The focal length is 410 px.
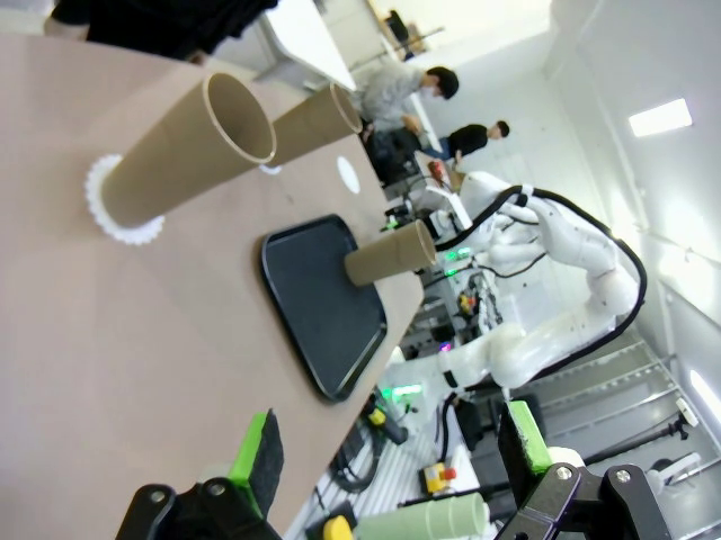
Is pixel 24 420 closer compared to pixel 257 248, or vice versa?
pixel 24 420

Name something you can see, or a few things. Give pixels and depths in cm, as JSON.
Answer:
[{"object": "tray", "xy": [320, 309], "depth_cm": 63.2}]

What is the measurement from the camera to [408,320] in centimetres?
99.7

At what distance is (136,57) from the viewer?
418 mm

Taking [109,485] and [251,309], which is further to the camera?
[251,309]

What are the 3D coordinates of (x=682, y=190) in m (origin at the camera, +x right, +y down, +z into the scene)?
(2.570, -0.688, 2.505)

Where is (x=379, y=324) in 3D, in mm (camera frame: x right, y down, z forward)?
(38, 95, 814)

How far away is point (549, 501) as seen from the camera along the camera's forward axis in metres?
0.07

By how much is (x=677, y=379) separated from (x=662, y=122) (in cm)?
261.3

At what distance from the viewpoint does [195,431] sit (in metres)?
0.35

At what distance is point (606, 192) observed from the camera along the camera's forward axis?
417.9cm

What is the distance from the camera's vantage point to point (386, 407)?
100.3 centimetres

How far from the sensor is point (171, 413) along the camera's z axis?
33.0 cm

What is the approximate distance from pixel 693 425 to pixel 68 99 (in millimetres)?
4332

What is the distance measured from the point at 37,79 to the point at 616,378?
4.89 metres

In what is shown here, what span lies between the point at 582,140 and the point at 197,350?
515.4 cm

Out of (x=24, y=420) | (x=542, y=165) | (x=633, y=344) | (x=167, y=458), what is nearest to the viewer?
(x=24, y=420)

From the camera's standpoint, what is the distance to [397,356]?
1.20 metres
